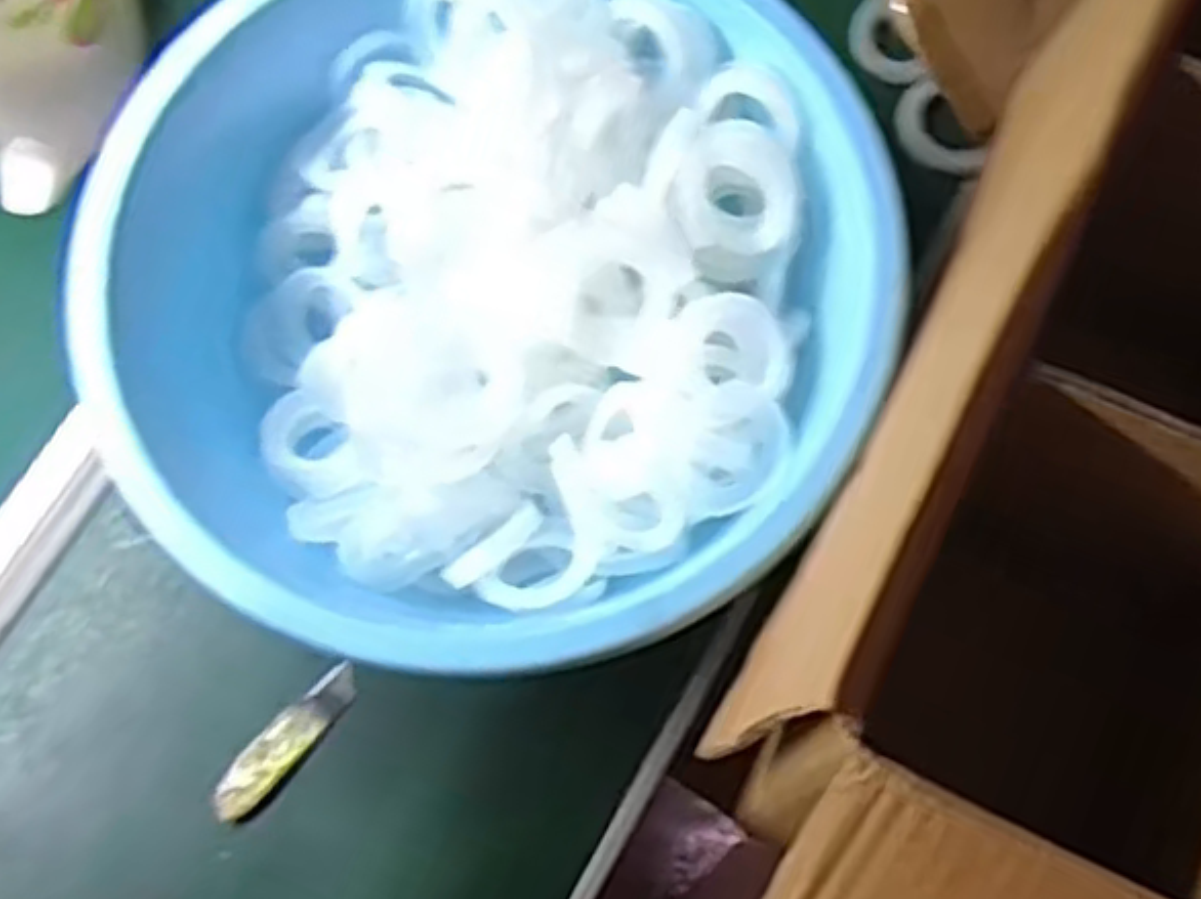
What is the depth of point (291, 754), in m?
0.62
